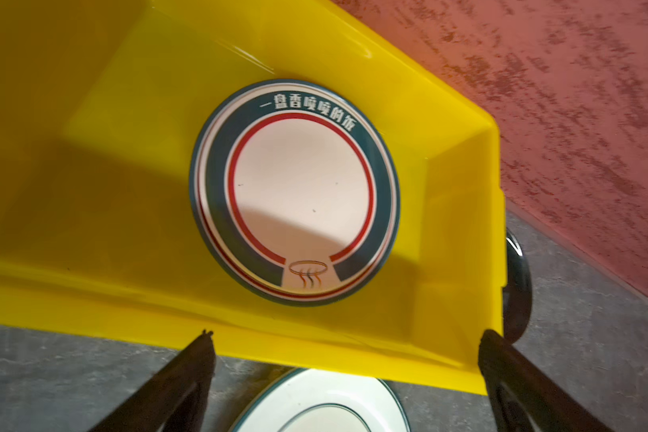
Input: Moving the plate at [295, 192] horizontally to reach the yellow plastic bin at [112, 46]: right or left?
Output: left
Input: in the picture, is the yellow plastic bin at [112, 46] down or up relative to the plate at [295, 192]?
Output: up
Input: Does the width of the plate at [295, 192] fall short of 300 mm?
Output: yes
